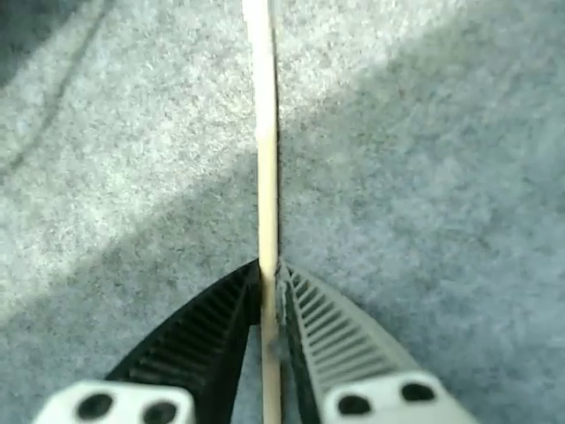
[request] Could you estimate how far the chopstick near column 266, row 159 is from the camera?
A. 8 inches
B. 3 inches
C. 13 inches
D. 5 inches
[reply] D
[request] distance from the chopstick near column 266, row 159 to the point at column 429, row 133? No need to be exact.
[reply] 2 inches
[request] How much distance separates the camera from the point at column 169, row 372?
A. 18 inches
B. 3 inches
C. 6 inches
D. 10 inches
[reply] B
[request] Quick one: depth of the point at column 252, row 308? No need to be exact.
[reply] 5 inches
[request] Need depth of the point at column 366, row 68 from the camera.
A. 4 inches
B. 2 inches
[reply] A
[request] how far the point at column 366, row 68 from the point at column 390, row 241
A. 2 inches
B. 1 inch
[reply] A
